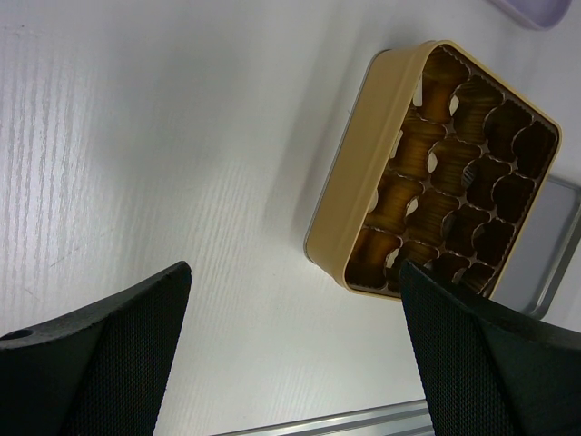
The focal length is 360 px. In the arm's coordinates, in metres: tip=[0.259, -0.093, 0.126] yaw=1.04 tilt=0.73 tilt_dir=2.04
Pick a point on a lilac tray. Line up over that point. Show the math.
Lilac tray: at (536, 14)
Going straight down, the gripper lands at: (220, 204)
Error right in the picture ≈ 0.299 m
Error up in the picture ≈ 0.149 m
Picture right, in the arm's axes = (cos(yaw), sin(yaw)) = (cos(1.04), sin(1.04)) = (0.506, 0.862)
Picture up, in the arm's axes = (-sin(yaw), cos(yaw)) = (-0.862, 0.506)
Move = error right × picture right + error up × picture up = 0.299 × (0.506, 0.862) + 0.149 × (-0.862, 0.506) = (0.023, 0.333) m
Target = tip + move = (0.259, -0.093) + (0.023, 0.333) = (0.282, 0.240) m
Length of the move = √(0.023² + 0.333²) = 0.334 m
Lined up to begin with (within 0.02 m)? 0.334 ≥ 0.02, so no
